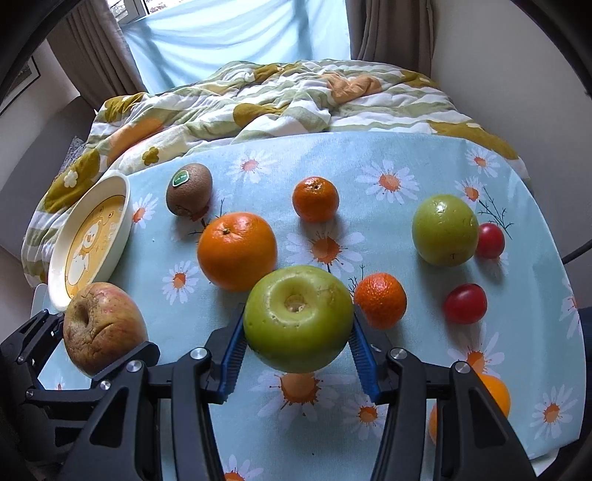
Tell me how wide the green apple at (299, 311) is. (in cm)
Answer:
The real-world width of the green apple at (299, 311) is close to 4.7 centimetres.
Which is the more faraway one, the green apple at (299, 311) or the mandarin at (237, 248)?
Answer:
In terms of distance to the camera, between the green apple at (299, 311) and the mandarin at (237, 248) the larger belongs to the mandarin.
